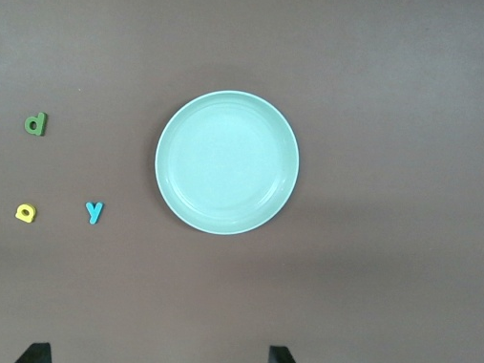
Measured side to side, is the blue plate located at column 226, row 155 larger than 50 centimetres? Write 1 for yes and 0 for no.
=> 0
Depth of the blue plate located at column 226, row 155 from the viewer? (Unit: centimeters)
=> 52.9
